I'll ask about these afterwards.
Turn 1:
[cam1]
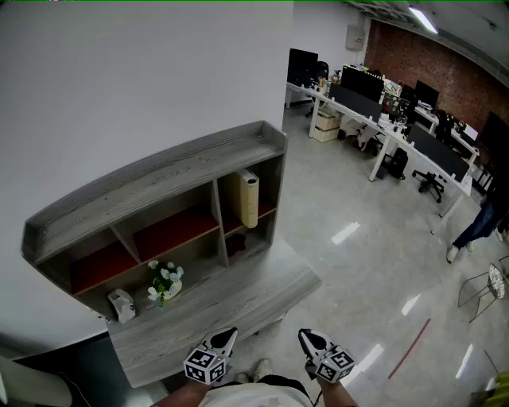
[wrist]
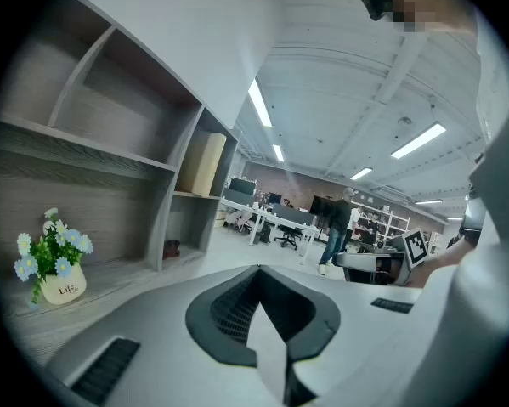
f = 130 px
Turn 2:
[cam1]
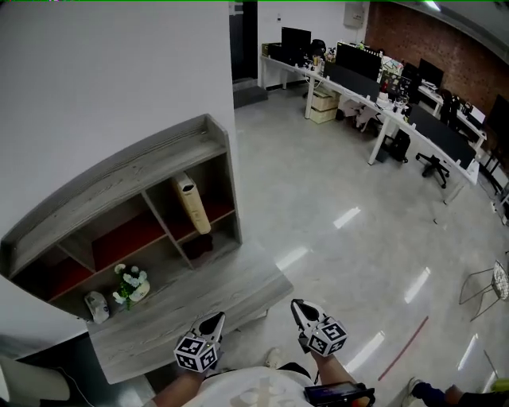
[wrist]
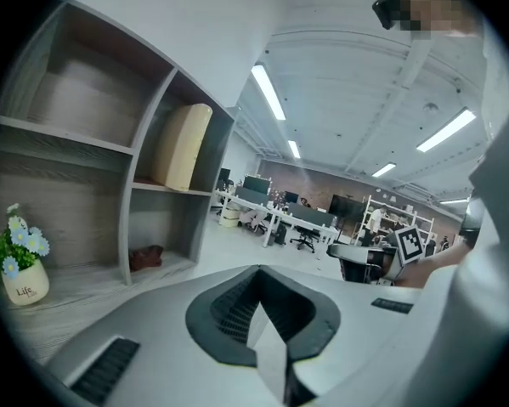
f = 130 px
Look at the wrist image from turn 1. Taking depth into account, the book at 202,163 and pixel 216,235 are 2.5 m apart.
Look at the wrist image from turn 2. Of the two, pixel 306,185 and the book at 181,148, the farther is pixel 306,185.
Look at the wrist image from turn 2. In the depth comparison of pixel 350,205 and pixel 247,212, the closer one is pixel 247,212.
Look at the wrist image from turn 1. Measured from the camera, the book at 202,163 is 0.4 m away.
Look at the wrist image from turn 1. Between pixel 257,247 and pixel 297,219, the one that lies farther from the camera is pixel 257,247.
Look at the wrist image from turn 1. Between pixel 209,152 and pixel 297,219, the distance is 2.3 m.
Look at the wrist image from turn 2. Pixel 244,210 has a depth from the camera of 3.5 m.
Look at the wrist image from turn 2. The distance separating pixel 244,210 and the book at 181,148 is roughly 3.2 m.
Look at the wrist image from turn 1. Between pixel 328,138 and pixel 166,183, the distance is 3.5 m.
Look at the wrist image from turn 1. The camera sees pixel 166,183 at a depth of 0.3 m.
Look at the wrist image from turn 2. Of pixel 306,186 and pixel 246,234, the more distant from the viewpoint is pixel 306,186.
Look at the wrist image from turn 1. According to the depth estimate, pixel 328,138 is 2.7 m from the camera.
